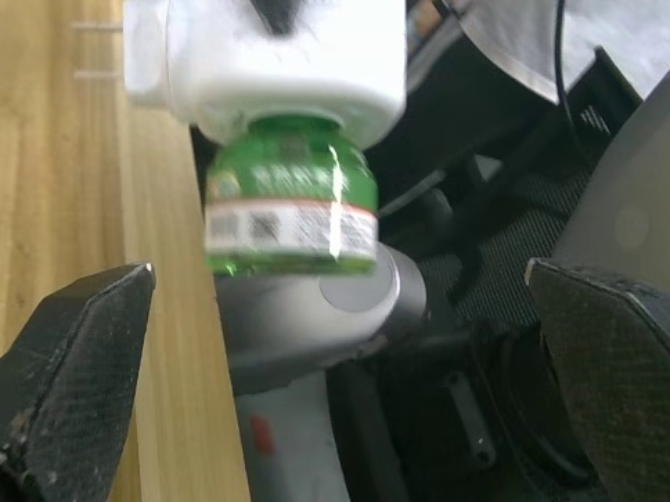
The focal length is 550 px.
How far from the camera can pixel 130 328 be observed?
88mm

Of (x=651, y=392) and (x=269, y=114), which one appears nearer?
(x=651, y=392)

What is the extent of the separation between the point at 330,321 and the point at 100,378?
31.3cm

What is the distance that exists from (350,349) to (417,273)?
76 millimetres

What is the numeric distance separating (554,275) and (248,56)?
70mm

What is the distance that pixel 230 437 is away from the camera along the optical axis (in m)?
0.262

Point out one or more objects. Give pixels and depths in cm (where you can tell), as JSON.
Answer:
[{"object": "bottle", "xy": [288, 197]}, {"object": "heater", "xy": [299, 32], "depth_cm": 10.4}]

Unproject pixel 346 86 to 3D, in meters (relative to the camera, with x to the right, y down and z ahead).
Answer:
(0.002, -0.032, 0.105)

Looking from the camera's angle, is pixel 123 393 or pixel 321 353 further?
pixel 321 353

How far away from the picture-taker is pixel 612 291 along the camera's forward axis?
3.25 inches

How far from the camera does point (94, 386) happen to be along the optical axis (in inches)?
2.81

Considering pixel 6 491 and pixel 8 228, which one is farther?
pixel 8 228

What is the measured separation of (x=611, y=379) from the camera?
0.081 m

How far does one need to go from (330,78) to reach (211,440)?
20.1cm

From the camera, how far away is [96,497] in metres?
0.071

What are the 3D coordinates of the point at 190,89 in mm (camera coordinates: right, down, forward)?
(-30, -33, 109)

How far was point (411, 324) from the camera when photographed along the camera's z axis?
40.6 centimetres

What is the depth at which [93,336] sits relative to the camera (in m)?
0.071
